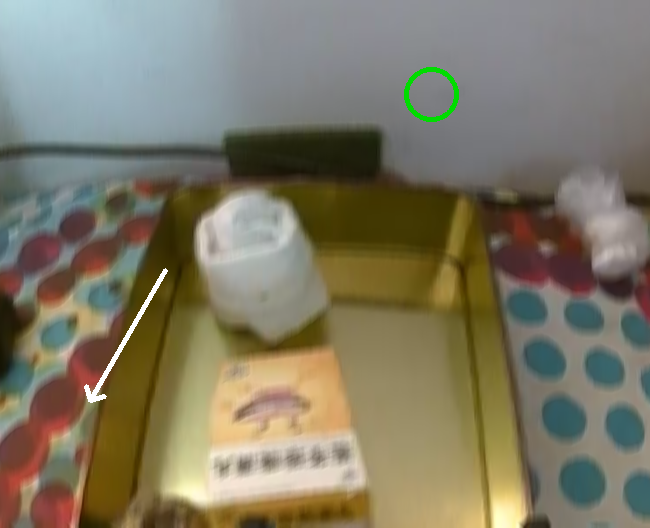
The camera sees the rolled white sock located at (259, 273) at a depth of 0.221 meters.
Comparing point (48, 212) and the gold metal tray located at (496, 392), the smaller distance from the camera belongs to the gold metal tray located at (496, 392).
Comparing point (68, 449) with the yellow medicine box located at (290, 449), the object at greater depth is point (68, 449).
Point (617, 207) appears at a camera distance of 0.279 meters.
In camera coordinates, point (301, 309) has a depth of 0.239 meters.
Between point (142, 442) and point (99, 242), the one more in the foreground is point (142, 442).
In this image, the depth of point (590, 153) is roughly 0.325 meters.
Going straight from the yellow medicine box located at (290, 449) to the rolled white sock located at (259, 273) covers 0.081 meters.
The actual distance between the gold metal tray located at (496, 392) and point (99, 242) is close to 0.244 meters.
